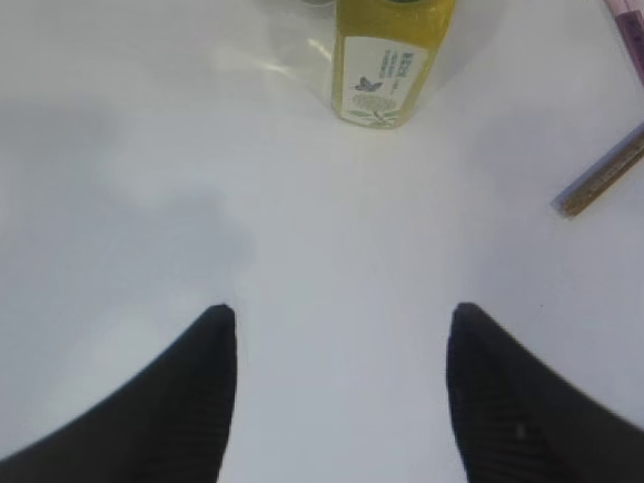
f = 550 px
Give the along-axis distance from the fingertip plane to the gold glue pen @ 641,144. around 280 mm
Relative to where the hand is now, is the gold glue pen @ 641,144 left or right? right
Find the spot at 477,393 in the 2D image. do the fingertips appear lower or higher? higher
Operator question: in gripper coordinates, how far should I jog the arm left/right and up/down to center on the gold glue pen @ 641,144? right: 216 mm / down: 32 mm
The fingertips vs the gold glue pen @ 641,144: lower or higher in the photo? lower
